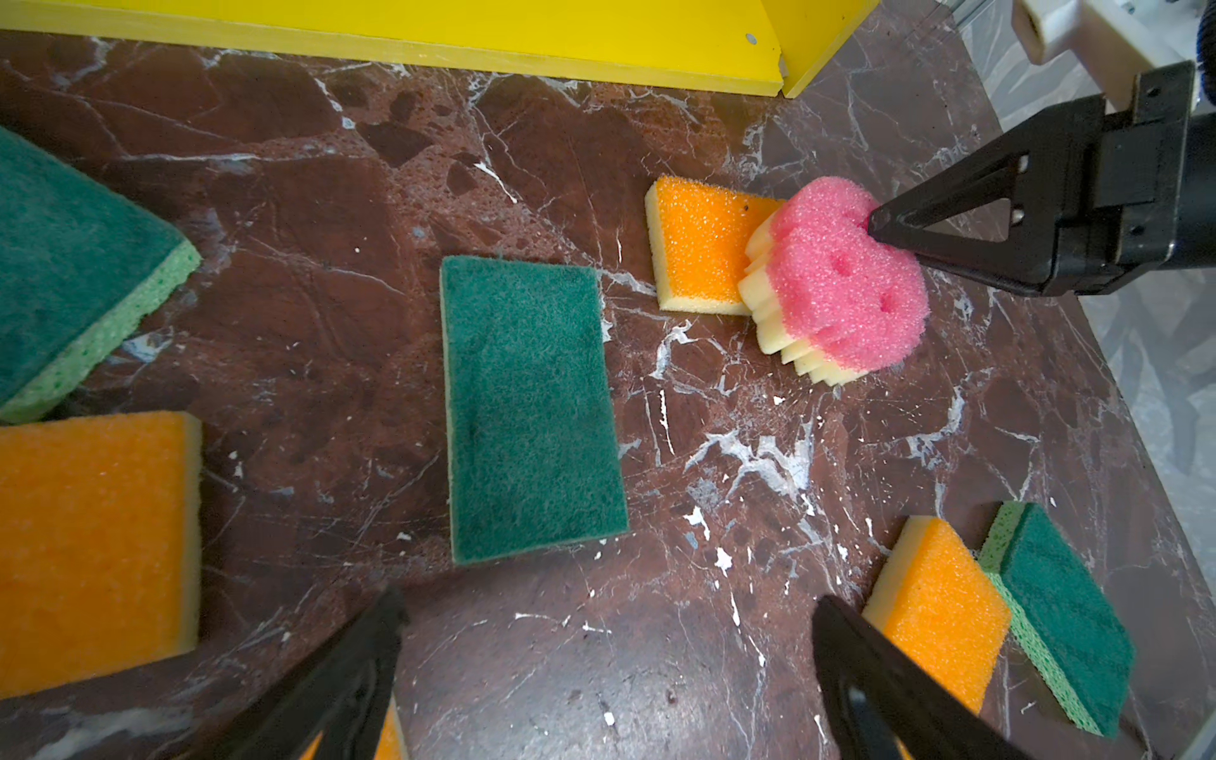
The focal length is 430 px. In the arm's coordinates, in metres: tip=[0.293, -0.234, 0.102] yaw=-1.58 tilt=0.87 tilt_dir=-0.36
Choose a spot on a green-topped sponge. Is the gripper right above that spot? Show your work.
Green-topped sponge: at (532, 407)
Where the gripper would land: (513, 584)
Gap right in the image: about -0.001 m
Gap up in the image: about 0.066 m
Image right, in the arm's axes = (cos(yaw), sin(yaw)) = (cos(-1.58), sin(-1.58)) = (-0.009, -1.000)
Image up, in the arm's axes = (-sin(yaw), cos(yaw)) = (1.000, -0.009)
Move = gap right * image right + gap up * image up = -0.001 * (-0.009, -1.000) + 0.066 * (1.000, -0.009) = (0.066, 0.000) m
Target = tip + move = (0.293, -0.234) + (0.066, 0.000) = (0.359, -0.234) m
Length of the move = sqrt(0.066^2 + 0.000^2) = 0.066 m
Lined up (within 0.02 m)? 0.066 >= 0.02, so no
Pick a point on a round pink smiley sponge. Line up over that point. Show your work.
Round pink smiley sponge: at (843, 290)
Where the gripper would land: (513, 584)
Gap right in the image: about 0.148 m
Gap up in the image: about 0.128 m
Image right, in the arm's axes = (cos(yaw), sin(yaw)) = (cos(-1.58), sin(-1.58)) = (-0.009, -1.000)
Image up, in the arm's axes = (-sin(yaw), cos(yaw)) = (1.000, -0.009)
Move = gap right * image right + gap up * image up = 0.148 * (-0.009, -1.000) + 0.128 * (1.000, -0.009) = (0.127, -0.149) m
Target = tip + move = (0.293, -0.234) + (0.127, -0.149) = (0.420, -0.383) m
Length of the move = sqrt(0.127^2 + (-0.149)^2) = 0.196 m
Already lined up (within 0.02 m)? 0.196 >= 0.02, so no
